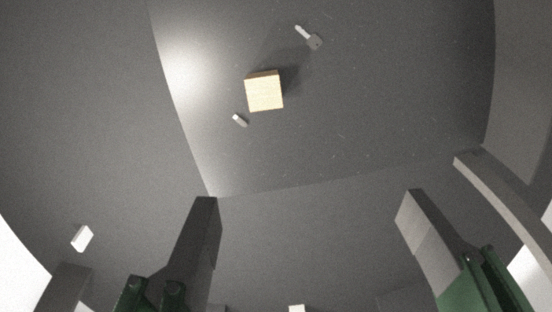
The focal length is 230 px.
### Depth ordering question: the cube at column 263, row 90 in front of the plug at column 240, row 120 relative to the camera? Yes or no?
Yes

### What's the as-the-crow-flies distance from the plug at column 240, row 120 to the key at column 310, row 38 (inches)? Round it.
About 7in

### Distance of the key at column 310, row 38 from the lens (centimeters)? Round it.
About 34cm

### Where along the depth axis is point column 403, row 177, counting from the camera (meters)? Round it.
About 1.33m

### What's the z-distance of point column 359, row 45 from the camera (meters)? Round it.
About 0.35m

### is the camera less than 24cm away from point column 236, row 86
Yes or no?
No

